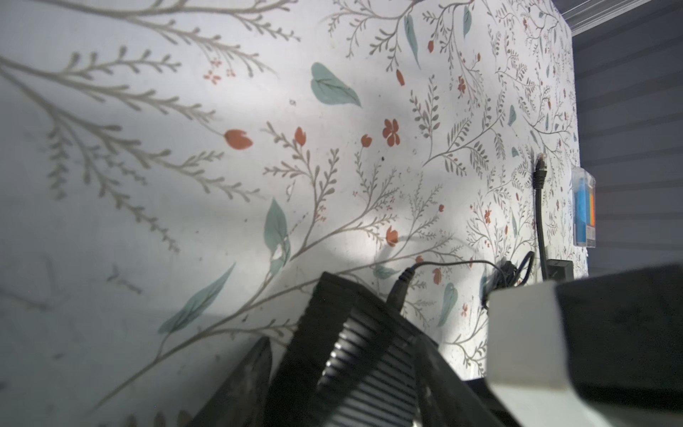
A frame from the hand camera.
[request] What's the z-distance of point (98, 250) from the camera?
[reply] It's about 7.0 cm away.
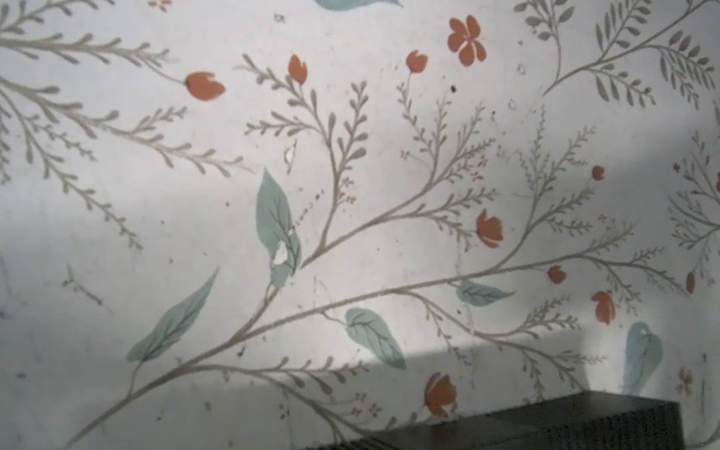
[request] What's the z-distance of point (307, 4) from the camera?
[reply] It's about 14.0 cm away.
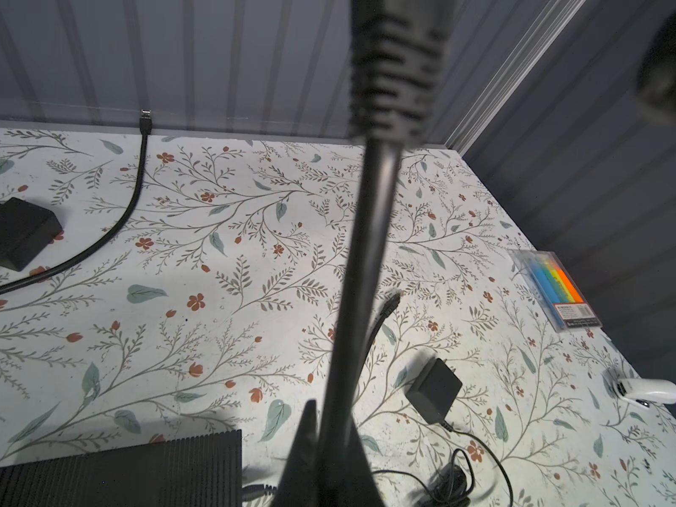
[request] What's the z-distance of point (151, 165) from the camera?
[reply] It's about 33.7 cm away.
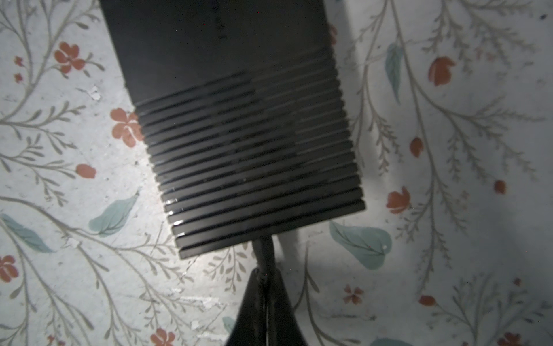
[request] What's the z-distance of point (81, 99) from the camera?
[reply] It's about 8.7 cm away.
